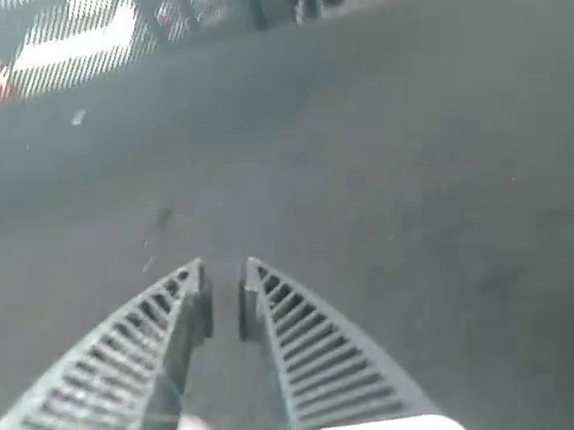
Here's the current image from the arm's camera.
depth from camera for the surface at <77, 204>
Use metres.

0.374

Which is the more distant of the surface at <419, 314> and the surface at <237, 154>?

surface at <237, 154>

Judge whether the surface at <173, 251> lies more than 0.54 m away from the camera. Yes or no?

no

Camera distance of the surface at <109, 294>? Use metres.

0.316

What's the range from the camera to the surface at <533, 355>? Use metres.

0.232

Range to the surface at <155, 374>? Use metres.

0.096

